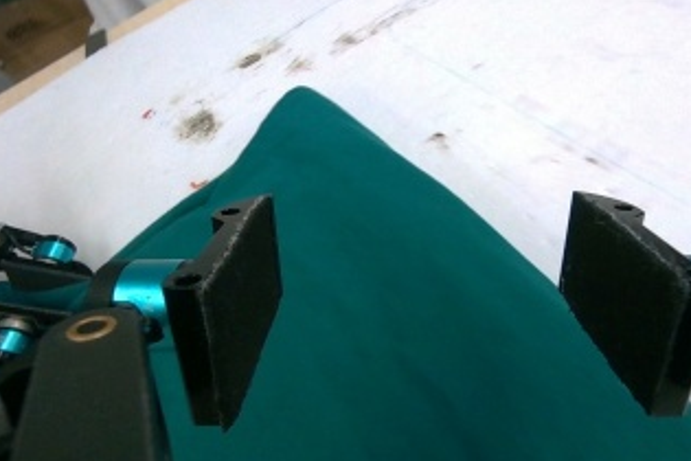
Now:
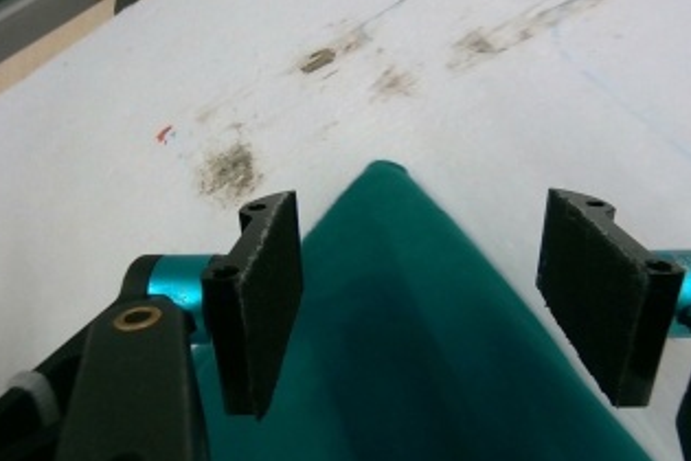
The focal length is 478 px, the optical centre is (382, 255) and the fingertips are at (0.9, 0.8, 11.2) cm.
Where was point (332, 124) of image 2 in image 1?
[263, 90]
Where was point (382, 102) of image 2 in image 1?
[293, 75]
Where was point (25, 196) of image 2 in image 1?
[43, 166]
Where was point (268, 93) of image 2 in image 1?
[219, 81]
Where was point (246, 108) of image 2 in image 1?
[205, 91]
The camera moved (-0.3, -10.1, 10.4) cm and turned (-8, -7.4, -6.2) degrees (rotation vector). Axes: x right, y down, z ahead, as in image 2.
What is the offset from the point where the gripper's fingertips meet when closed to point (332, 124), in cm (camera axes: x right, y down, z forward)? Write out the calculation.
Same point in image 1: (263, 90)
Lens distortion: small
Without the rotation = (263, 90) rotated by (8, 7.4, 6.2) degrees = (344, 6)
Shift in y = 6 - 124 = -118 px
Pixels from centre = 6 - 255 = -249 px
Depth = (focal length * move down - pixels from centre * move ahead) / shift = (478 * (-10.1) - (-249) * 10.4) / (-118) = (-4827.8 - (-2589.6)) / (-118) = -2238.2 / (-118) = 19.0 cm
Right of the camera = (x - centre x) * depth / focal length = (332 - 382) * 19.0 / 478 = -2.0 cm
Down from the camera = (y - centre y) * depth / focal length = (124 - 255) * 19.0 / 478 = -5.2 cm
From the fingertips = (right, down, depth) - fingertips = (-2.0, -5.2, 19.0) - (0.9, 0.8, 11.2) = (-2.9, -6.0, 7.8) cm
Between the fingers? no
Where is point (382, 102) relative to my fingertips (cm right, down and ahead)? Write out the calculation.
Same point in image 1: (293, 75)
Lens distortion: small
Without the rotation = (293, 75) rotated by (8, 7.4, 6.2) degrees = (377, -9)
Shift in y = -9 - 102 = -111 px
Pixels from centre = -9 - 255 = -264 px
Depth = (focal length * move down - pixels from centre * move ahead) / shift = (478 * (-10.1) - (-264) * 10.4) / (-111) = (-4827.8 - (-2745.6)) / (-111) = -2082.2 / (-111) = 18.8 cm
Right of the camera = (x - centre x) * depth / focal length = (382 - 382) * 18.8 / 478 = 0.0 cm
Down from the camera = (y - centre y) * depth / focal length = (102 - 255) * 18.8 / 478 = -6.0 cm
From the fingertips = (right, down, depth) - fingertips = (0.0, -6.0, 18.8) - (0.9, 0.8, 11.2) = (-0.9, -6.8, 7.6) cm
Between the fingers? no
